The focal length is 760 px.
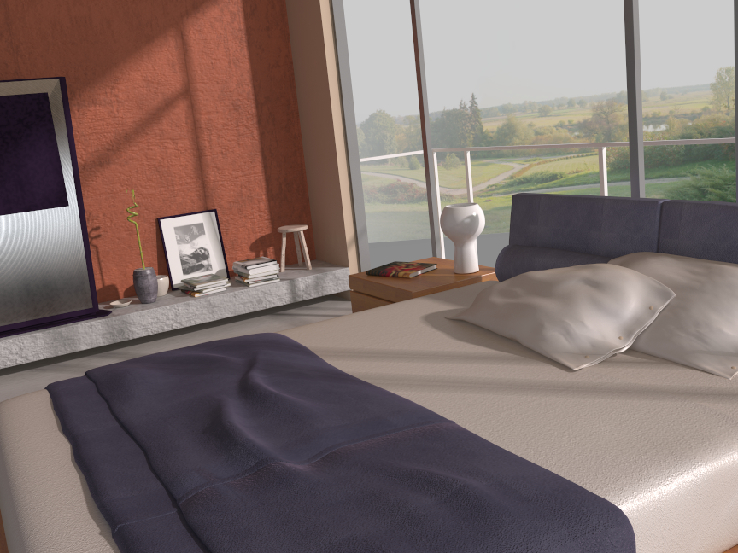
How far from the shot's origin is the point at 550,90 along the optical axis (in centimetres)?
2138

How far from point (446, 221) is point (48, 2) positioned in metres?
3.30

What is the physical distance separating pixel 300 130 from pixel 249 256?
1.10m

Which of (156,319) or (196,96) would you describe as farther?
(196,96)

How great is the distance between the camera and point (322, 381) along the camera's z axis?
2350 millimetres

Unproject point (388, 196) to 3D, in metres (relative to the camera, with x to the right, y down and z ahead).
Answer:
(0.58, -2.41, 22.79)

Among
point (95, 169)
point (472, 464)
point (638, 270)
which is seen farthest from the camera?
point (95, 169)

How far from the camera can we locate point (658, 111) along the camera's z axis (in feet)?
69.1

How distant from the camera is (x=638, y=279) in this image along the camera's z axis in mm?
2504

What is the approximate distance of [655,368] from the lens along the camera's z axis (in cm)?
224

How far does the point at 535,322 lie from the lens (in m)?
2.53

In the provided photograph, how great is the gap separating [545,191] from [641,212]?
19.6 m

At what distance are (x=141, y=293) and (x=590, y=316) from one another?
3.63 m

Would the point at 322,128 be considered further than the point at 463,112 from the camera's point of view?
No

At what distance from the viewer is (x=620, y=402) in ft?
6.63

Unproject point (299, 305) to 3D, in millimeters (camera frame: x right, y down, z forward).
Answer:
(-547, 231, 5939)

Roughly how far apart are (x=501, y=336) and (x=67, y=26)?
13.2 feet

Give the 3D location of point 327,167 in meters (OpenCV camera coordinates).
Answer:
(-0.32, -0.84, 5.84)

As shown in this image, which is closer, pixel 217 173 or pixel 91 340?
pixel 91 340

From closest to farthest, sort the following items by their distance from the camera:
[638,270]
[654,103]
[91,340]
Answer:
[638,270] → [91,340] → [654,103]

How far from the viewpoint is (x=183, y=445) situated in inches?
76.4

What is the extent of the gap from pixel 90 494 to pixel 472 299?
6.15ft

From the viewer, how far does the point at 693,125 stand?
2099cm
